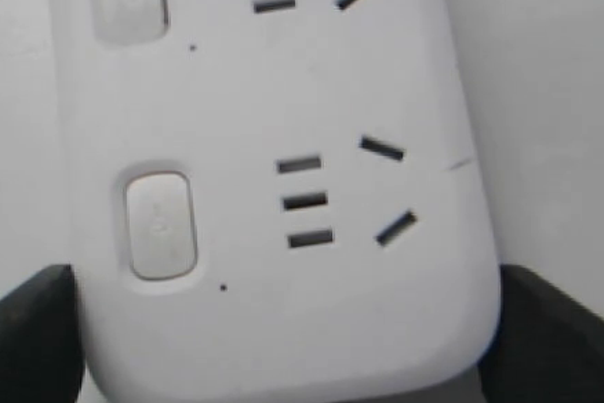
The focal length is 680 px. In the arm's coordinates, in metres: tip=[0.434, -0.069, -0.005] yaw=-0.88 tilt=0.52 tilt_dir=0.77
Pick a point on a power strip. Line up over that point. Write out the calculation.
Power strip: at (282, 250)
Where the gripper would land: (290, 342)
Offset right in the image ≈ -0.001 m
Offset up in the image ≈ 0.016 m
Image right, in the arm's axes = (cos(yaw), sin(yaw)) = (cos(-0.88), sin(-0.88)) = (0.637, -0.771)
Image up, in the arm's axes = (-sin(yaw), cos(yaw)) = (0.771, 0.637)
Move = offset right × image right + offset up × image up = -0.001 × (0.637, -0.771) + 0.016 × (0.771, 0.637) = (0.012, 0.011) m
Goal = tip + move = (0.434, -0.069) + (0.012, 0.011) = (0.446, -0.058) m
Distance to move = √(0.012² + 0.011²) = 0.016 m
Already lined up (within 0.02 m)? 0.016 < 0.02, so yes
